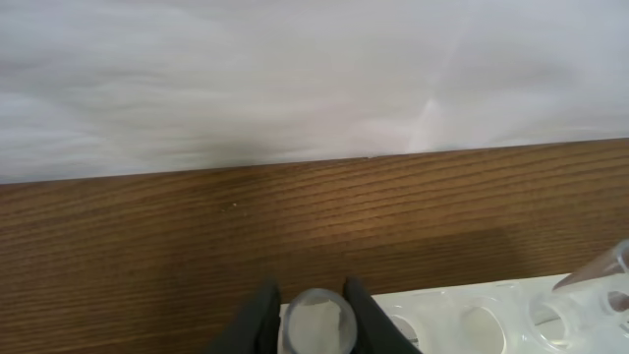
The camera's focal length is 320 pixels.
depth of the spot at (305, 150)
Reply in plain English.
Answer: The distance between the lens and the spot at (305, 150) is 26.9 cm.
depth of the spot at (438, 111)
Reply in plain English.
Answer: The distance between the lens and the spot at (438, 111) is 25.4 cm.
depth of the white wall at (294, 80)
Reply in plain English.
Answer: The distance between the lens and the white wall at (294, 80) is 21.2 cm.
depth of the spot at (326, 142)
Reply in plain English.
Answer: The distance between the lens and the spot at (326, 142) is 26.4 cm.
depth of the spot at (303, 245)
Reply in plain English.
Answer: The distance between the lens and the spot at (303, 245) is 22.8 cm.
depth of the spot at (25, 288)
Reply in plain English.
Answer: The distance between the lens and the spot at (25, 288) is 20.2 cm.
